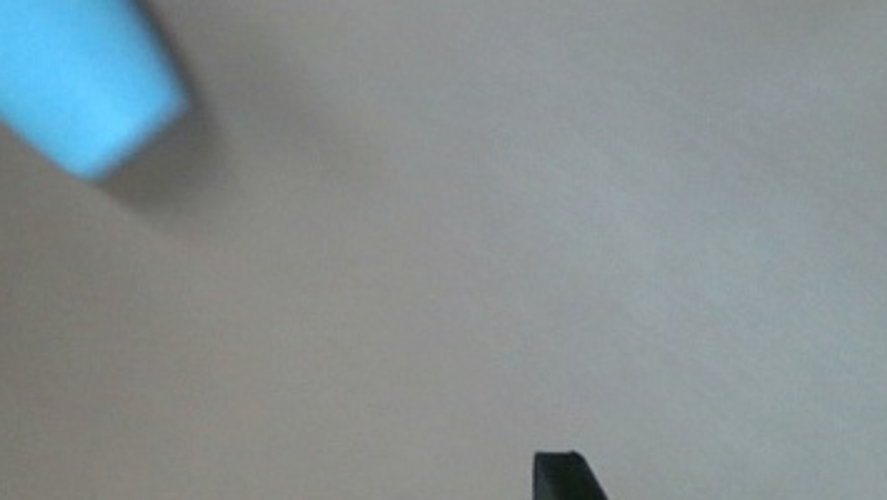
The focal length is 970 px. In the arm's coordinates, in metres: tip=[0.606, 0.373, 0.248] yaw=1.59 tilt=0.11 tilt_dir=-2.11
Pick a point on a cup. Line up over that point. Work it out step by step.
Cup: at (28, 26)
Spot straight below the gripper: (339, 222)
Gap right in the picture ≈ -0.107 m
Gap up in the picture ≈ 0.083 m
Picture right, in the arm's axes = (cos(yaw), sin(yaw)) = (cos(1.59), sin(1.59)) = (-0.019, 1.000)
Picture up, in the arm's axes = (-sin(yaw), cos(yaw)) = (-1.000, -0.019)
Move = gap right × picture right + gap up × picture up = -0.107 × (-0.019, 1.000) + 0.083 × (-1.000, -0.019) = (-0.081, -0.109) m
Goal = tip + move = (0.606, 0.373) + (-0.081, -0.109) = (0.525, 0.264) m
Length of the move = √((-0.081)² + (-0.109)²) = 0.136 m
Lined up already (within 0.02 m)? 0.136 ≥ 0.02, so no
